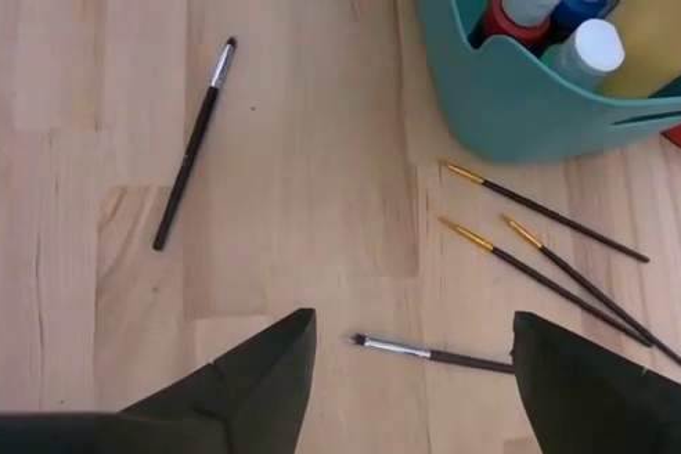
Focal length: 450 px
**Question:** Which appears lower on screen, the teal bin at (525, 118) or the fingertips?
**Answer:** the fingertips

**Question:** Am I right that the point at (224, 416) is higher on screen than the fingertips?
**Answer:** no

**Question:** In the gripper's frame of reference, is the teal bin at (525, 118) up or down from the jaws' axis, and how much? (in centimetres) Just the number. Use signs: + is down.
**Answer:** -4

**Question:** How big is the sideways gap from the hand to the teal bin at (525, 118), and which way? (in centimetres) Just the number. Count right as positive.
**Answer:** 6

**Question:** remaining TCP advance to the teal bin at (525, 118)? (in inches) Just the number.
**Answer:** 5

